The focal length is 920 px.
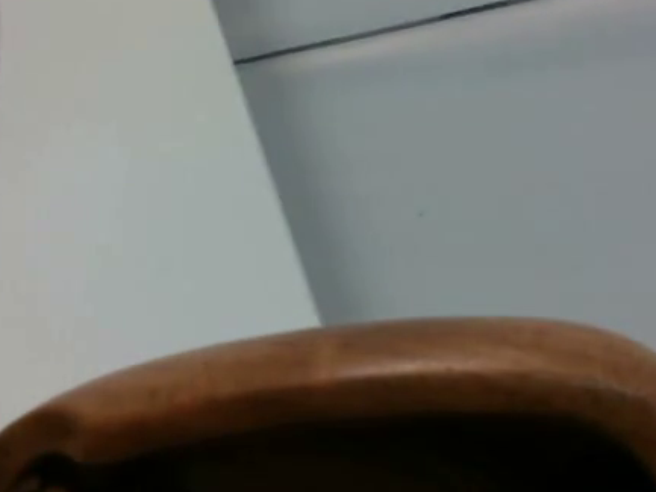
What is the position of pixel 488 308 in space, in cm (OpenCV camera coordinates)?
(9.8, 3.8, 56.6)

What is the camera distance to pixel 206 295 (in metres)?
0.499

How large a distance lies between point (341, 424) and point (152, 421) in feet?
0.075

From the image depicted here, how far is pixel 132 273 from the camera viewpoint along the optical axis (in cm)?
45.7

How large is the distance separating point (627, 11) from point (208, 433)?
0.413 m

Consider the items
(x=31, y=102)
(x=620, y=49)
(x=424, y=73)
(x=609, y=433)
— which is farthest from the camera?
(x=424, y=73)

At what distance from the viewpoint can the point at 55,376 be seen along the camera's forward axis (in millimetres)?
416

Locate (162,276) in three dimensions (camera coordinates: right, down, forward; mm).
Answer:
(-85, 16, 474)

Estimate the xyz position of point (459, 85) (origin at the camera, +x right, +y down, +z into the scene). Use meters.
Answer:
(0.073, -0.089, 0.513)

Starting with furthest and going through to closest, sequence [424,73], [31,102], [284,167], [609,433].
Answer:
[284,167]
[424,73]
[31,102]
[609,433]

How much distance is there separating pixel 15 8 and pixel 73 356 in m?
0.158

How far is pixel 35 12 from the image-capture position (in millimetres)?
422

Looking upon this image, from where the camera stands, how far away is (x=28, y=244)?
40.9 cm

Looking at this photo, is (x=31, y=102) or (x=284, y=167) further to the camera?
(x=284, y=167)

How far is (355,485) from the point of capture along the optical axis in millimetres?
118

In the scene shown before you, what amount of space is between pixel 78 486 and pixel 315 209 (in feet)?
1.590

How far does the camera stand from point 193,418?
110 mm

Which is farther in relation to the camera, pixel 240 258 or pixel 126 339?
pixel 240 258

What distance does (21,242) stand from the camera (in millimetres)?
407

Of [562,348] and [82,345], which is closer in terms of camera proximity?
[562,348]

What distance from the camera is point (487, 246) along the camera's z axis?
548 mm
